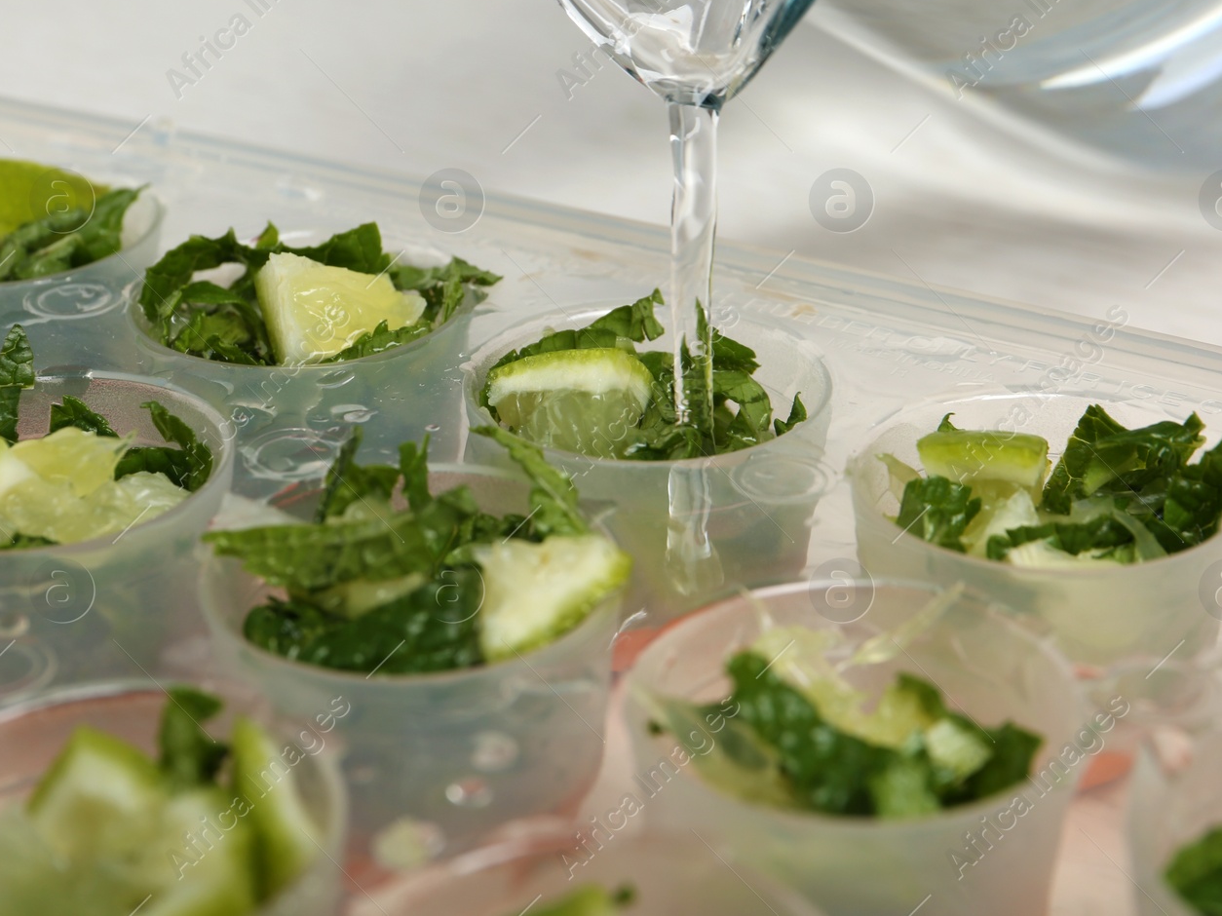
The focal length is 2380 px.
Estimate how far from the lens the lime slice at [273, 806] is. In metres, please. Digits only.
0.224
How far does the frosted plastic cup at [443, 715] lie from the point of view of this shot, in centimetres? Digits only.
24.8
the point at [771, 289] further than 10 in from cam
yes
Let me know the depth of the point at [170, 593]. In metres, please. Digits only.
0.276
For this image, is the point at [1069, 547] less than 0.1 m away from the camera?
no
